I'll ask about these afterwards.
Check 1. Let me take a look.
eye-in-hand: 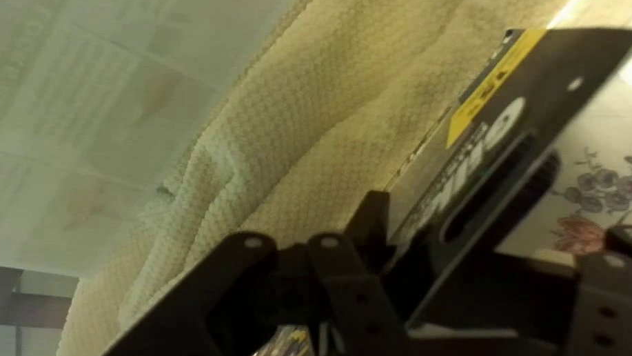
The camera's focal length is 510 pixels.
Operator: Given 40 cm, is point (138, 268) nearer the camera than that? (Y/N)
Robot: Y
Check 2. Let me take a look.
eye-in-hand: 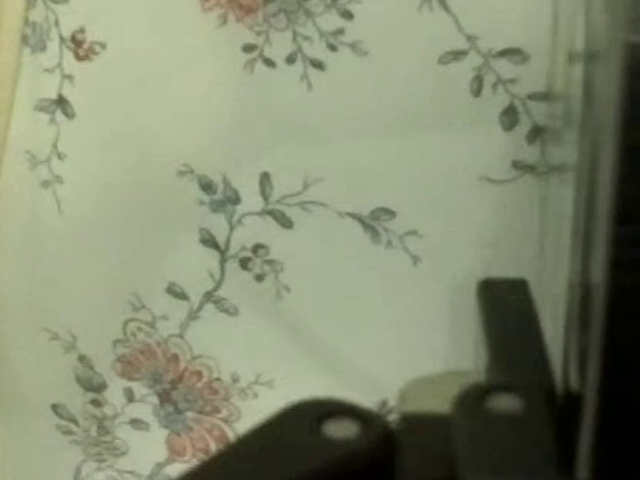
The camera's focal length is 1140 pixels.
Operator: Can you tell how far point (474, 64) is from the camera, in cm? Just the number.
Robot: 23.6
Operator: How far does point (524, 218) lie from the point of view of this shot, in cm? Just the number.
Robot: 24.5
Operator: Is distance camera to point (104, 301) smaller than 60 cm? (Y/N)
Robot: Y
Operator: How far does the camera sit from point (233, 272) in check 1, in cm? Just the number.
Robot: 11.2
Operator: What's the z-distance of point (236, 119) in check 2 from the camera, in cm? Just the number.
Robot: 26.7
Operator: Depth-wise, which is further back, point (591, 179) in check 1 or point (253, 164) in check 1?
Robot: point (253, 164) in check 1
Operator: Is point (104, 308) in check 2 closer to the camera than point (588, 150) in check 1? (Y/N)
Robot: N
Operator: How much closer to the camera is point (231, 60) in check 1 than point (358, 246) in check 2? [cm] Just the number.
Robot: 10.4
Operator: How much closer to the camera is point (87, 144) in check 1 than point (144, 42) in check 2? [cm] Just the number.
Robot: 10.9
